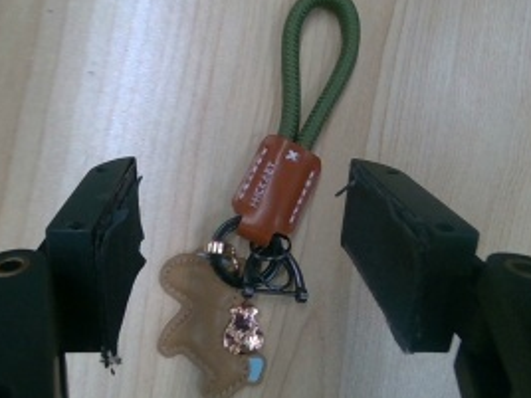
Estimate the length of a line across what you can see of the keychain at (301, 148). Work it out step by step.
Physical span ≈ 14.6 cm
Edge pixels: (196, 362), (360, 30)
Span in the image = √((360 − 196)² + (362 − 30)²) = 370 px
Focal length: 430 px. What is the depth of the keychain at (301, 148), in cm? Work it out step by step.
Depth = focal length × physical span / span in the image = 430 × 14.6 / 370 = 17.0 cm
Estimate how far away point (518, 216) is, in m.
0.171
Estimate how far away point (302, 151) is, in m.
0.162
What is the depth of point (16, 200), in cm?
17.2
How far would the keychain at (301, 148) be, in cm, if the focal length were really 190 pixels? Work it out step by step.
Depth = focal length × physical span / span in the image = 190 × 14.6 / 370 = 7.5 cm
